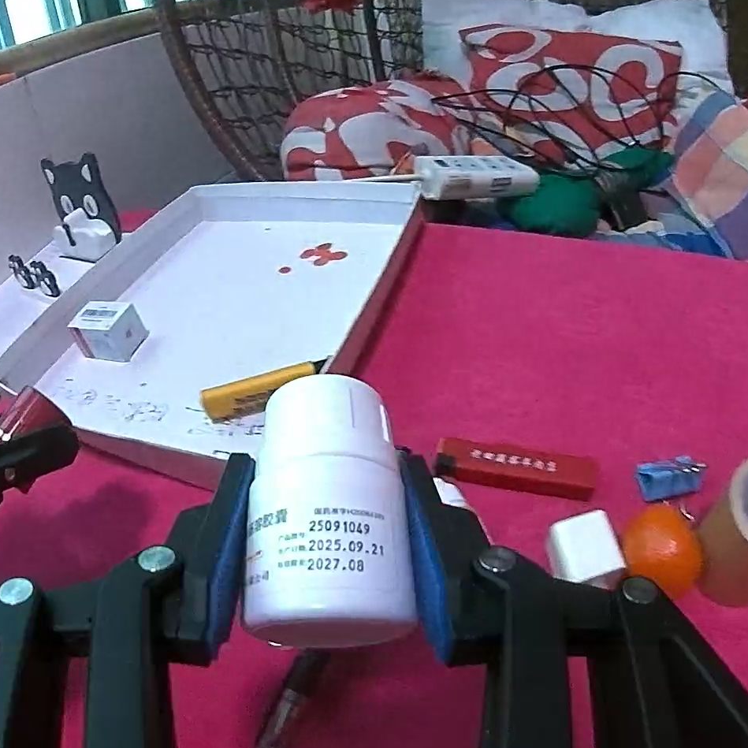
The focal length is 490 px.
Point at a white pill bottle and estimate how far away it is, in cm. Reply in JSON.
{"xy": [326, 516], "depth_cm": 8.5}
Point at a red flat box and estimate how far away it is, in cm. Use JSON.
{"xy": [516, 467], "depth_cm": 20.8}
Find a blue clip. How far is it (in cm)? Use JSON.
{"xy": [667, 478], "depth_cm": 17.7}
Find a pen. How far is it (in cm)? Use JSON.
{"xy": [288, 712], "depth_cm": 14.2}
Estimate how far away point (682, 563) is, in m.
0.13
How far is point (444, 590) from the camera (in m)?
0.07
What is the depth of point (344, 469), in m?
0.09
